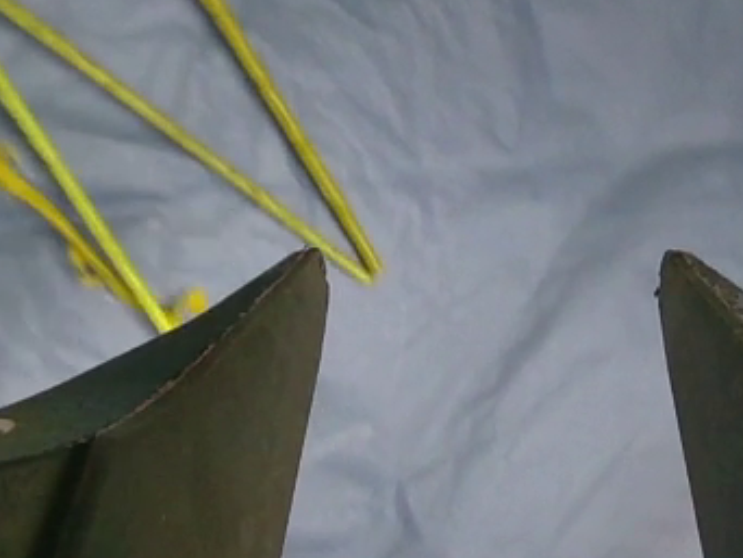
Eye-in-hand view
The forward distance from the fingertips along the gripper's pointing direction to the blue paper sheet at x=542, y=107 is 175 millimetres.
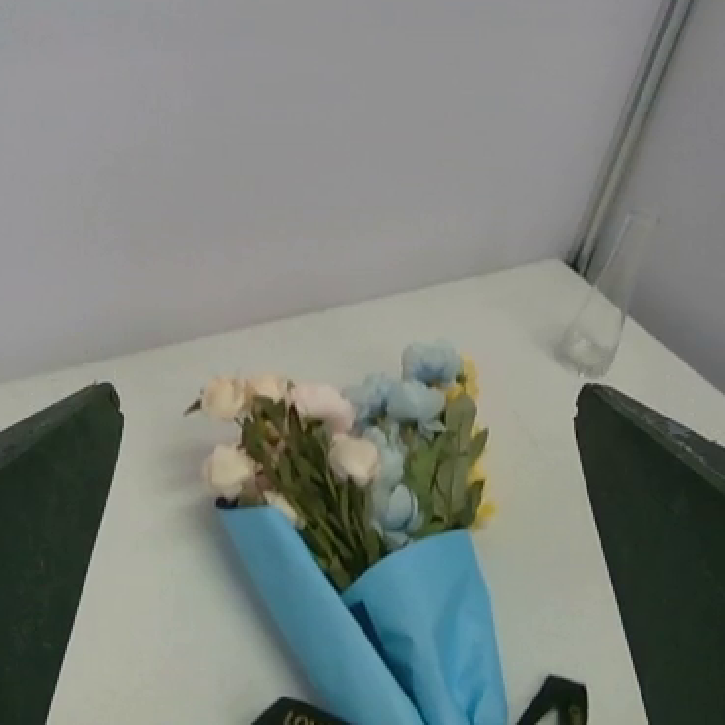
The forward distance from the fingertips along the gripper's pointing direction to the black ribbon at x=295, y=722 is 31 millimetres.
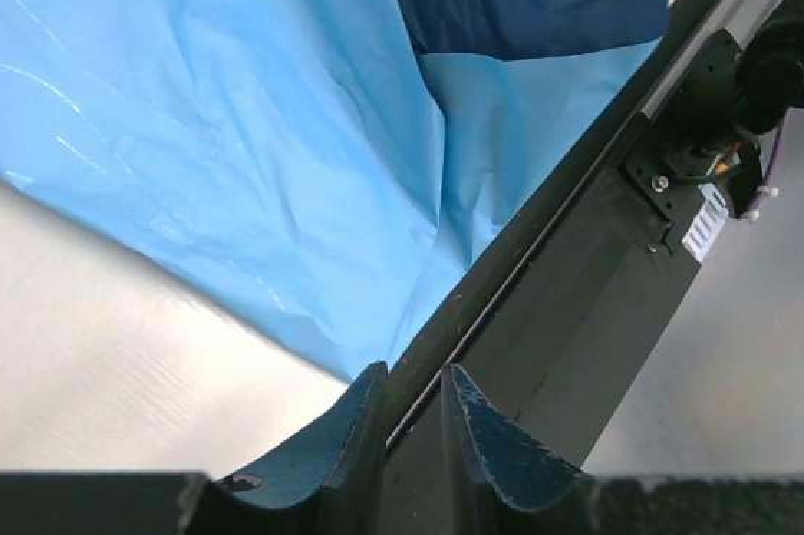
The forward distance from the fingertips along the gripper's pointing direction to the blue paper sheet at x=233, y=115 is 202 millimetres.
